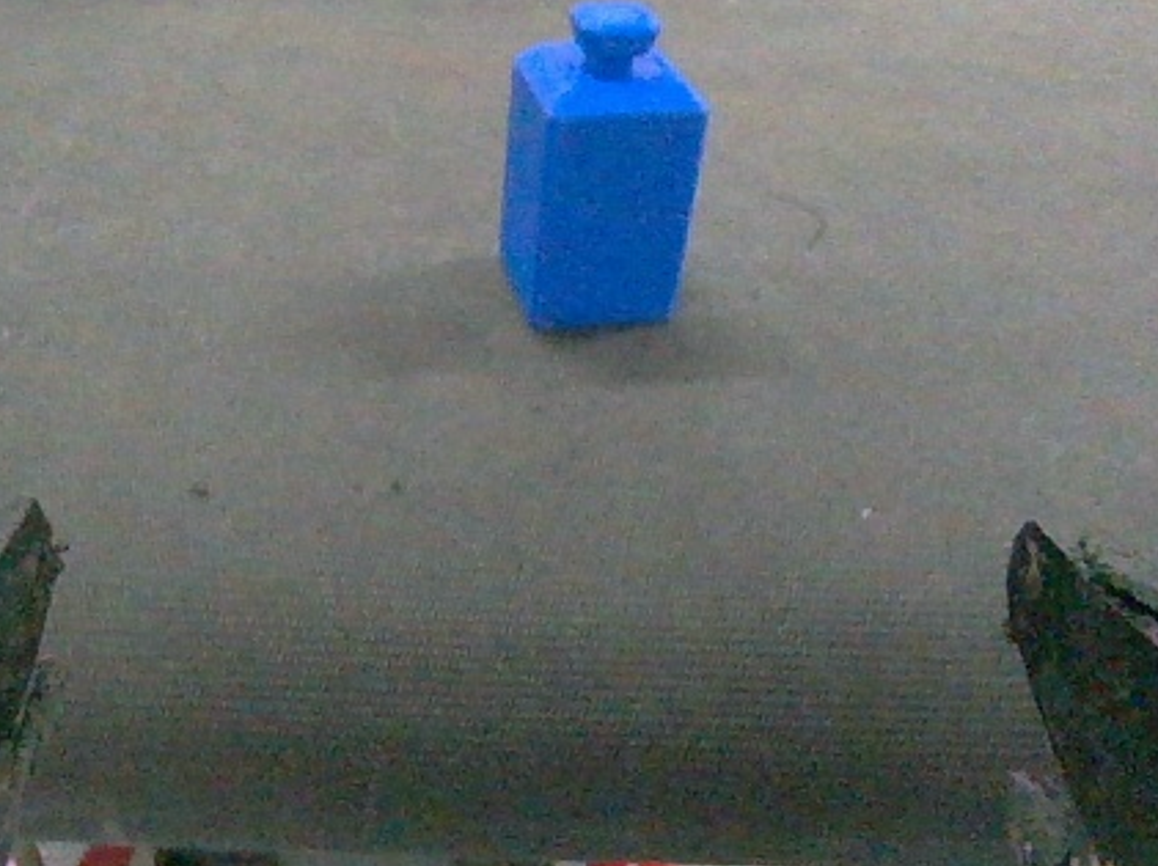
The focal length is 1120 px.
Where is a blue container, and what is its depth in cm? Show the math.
Pixel: (606, 127)
Edges: (595, 326), (617, 0)
Size in pixels = sqrt((617 - 595)**2 + (326 - 0)**2) = 327 px
Actual size ~ 9.5 cm
Depth = focal length * actual size / size in pixels = 1120 * 9.5 / 327 = 32.5 cm
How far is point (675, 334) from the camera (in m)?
0.34
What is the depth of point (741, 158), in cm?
44.8
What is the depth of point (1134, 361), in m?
0.33
